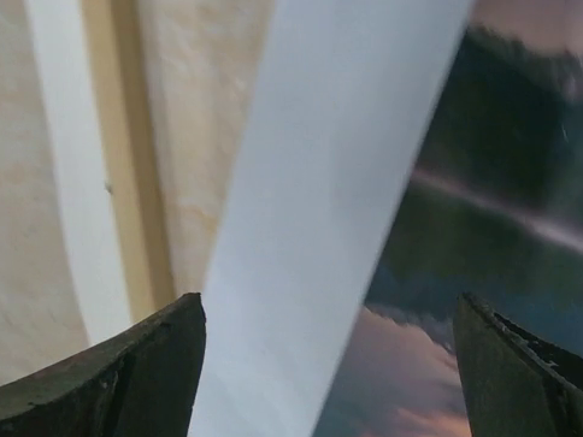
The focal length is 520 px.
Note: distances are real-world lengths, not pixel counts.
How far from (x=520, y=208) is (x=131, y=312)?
0.203 m

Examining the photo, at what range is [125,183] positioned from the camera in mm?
257

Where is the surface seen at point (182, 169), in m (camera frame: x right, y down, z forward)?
(-0.049, -0.022, 0.243)

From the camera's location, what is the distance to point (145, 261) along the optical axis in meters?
0.263

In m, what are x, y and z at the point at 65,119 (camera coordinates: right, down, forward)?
(-0.108, -0.047, 0.262)

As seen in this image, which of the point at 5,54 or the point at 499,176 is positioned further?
the point at 5,54

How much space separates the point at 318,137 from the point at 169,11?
82 mm

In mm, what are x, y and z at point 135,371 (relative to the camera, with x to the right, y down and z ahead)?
(-28, 28, 98)

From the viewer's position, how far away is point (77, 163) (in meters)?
0.267

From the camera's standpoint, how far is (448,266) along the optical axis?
200mm

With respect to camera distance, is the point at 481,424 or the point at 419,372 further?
the point at 419,372

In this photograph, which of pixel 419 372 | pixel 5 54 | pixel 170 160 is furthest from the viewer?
pixel 5 54

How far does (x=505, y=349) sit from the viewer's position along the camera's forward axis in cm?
9.8

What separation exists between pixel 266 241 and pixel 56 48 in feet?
0.435

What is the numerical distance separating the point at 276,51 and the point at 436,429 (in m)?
0.175

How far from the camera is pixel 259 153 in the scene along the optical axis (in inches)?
8.80

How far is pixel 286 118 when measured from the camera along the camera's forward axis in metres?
0.213

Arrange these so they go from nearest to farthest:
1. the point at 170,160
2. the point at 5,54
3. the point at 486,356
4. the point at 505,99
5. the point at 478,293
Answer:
the point at 486,356 → the point at 505,99 → the point at 478,293 → the point at 170,160 → the point at 5,54

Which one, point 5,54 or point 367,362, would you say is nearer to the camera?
point 367,362

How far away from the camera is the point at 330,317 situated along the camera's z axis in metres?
0.231

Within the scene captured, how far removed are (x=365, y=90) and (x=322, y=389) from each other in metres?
0.138

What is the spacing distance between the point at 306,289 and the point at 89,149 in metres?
0.126

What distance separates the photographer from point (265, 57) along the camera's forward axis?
210mm
